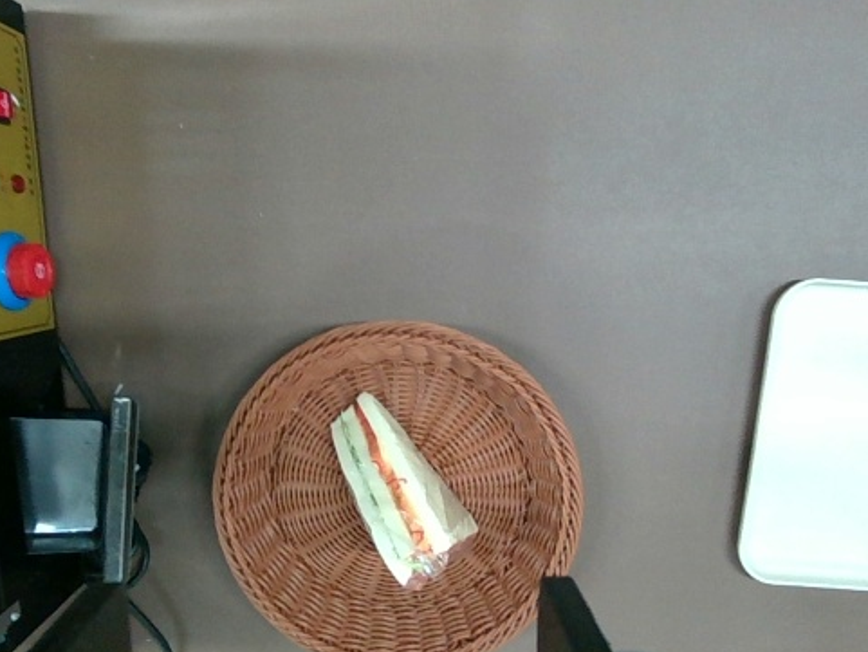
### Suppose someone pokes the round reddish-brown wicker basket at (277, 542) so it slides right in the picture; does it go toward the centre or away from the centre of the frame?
toward the centre

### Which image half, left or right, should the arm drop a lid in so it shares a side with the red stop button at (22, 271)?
left

